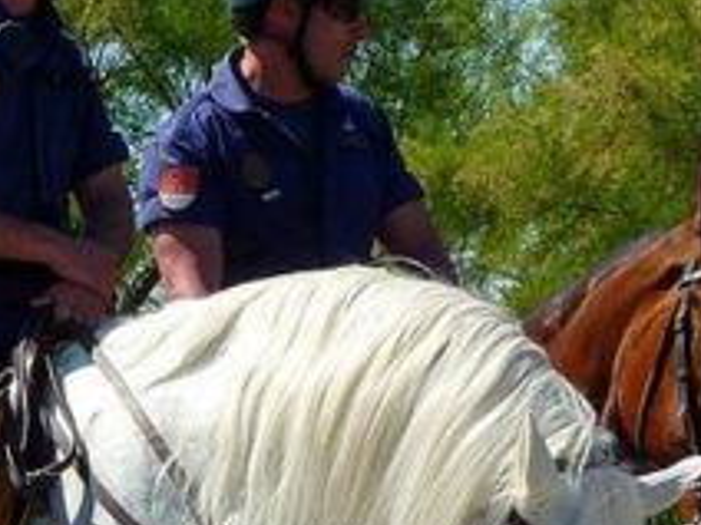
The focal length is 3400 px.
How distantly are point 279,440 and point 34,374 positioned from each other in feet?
1.91

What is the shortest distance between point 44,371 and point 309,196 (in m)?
1.67

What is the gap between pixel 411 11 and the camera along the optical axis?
23.9 metres

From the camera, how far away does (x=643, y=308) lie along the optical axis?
8.12 metres

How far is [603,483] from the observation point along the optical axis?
548 cm

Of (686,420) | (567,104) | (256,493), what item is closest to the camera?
(256,493)

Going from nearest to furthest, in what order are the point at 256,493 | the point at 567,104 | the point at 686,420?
the point at 256,493 → the point at 686,420 → the point at 567,104

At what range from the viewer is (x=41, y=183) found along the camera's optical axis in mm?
6432

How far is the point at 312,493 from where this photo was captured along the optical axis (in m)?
5.56

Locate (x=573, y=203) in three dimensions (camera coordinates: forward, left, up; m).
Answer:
(21.30, -1.38, 0.37)

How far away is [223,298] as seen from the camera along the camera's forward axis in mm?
6003

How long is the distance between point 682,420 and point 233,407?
92.4 inches

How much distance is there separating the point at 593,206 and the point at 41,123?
14952 mm

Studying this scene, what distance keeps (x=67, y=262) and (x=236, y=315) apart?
0.40 meters

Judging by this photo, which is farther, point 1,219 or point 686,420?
point 686,420

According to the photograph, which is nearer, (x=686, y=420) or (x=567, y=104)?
(x=686, y=420)

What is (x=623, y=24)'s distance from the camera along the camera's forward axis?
2133 centimetres

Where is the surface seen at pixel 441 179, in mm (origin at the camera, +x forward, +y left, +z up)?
(22075, -585, 533)

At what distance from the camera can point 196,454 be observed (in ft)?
18.9

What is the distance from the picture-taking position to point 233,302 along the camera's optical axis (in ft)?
19.6

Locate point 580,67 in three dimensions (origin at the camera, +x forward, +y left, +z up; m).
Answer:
(21.57, -1.44, 1.22)

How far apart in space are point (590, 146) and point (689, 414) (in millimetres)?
13072
